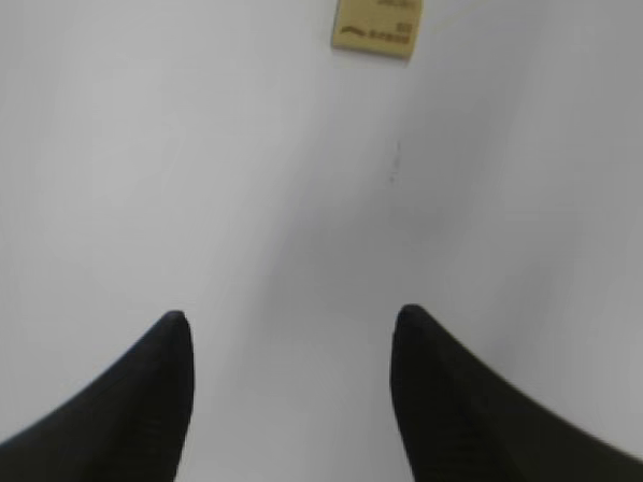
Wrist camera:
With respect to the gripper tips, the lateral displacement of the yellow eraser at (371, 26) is 1.3 inches to the right.
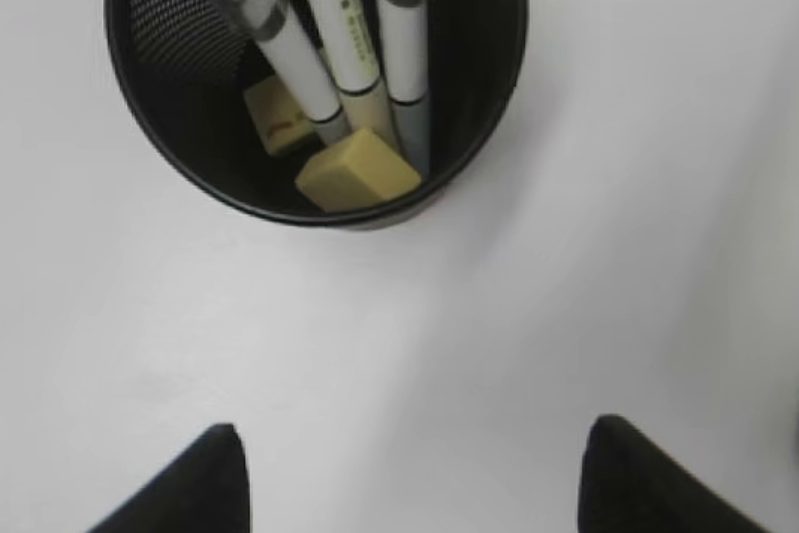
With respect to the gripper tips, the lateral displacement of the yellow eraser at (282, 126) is 1.5 inches to the left.
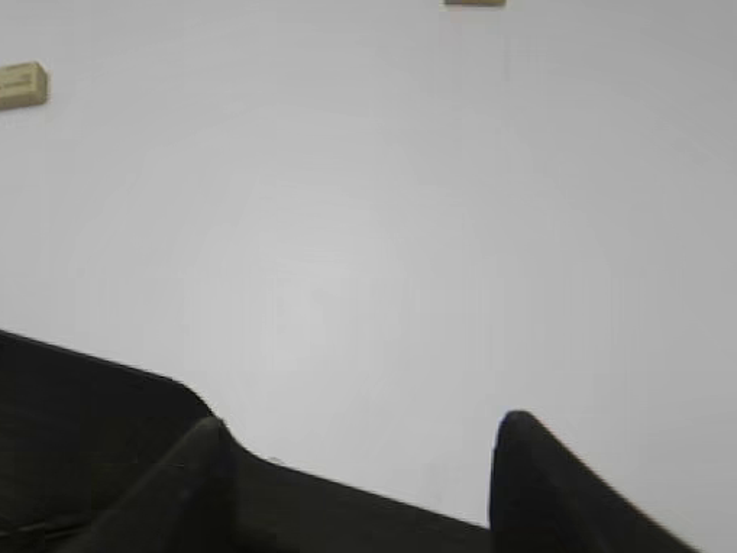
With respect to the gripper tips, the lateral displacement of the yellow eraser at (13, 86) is 7.3 inches to the left.
